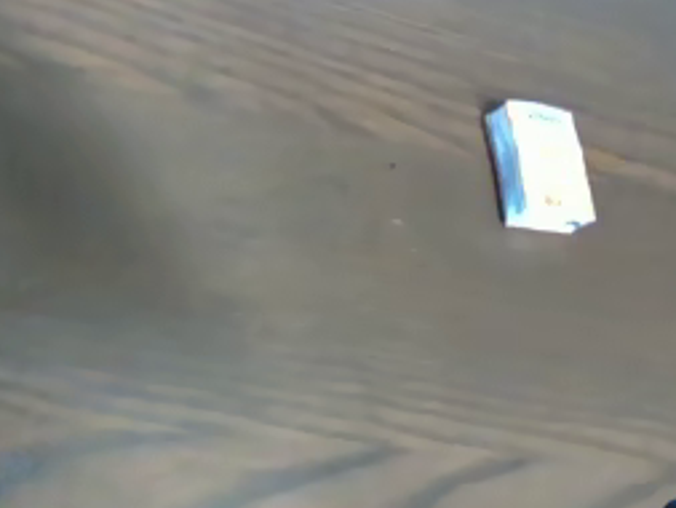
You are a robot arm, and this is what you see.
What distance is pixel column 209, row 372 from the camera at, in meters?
Estimated at 0.421 m.
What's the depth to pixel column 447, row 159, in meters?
0.537 m from the camera.
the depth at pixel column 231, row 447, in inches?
The depth is 16.3 in.
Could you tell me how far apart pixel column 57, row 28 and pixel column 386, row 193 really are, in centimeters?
About 20.4 cm apart.
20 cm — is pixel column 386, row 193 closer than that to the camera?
no
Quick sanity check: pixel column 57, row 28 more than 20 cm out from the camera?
yes
